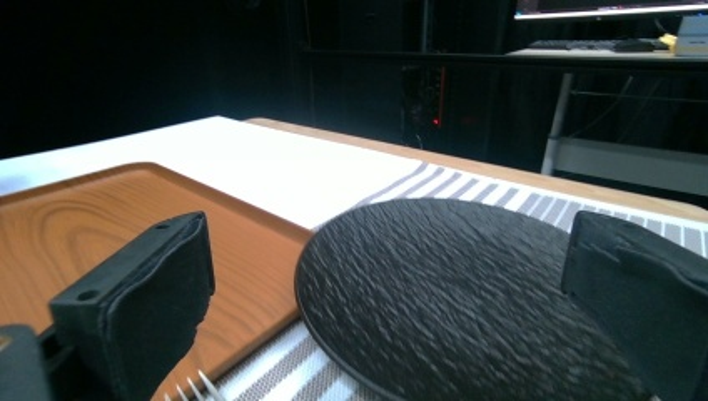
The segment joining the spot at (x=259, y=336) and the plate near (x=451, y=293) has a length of 12.1 cm.
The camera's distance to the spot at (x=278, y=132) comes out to 64.6 cm.
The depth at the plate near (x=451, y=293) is 23.3 cm.
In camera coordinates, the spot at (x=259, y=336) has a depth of 20.8 cm.
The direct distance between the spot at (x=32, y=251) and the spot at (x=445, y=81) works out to 171.6 cm.
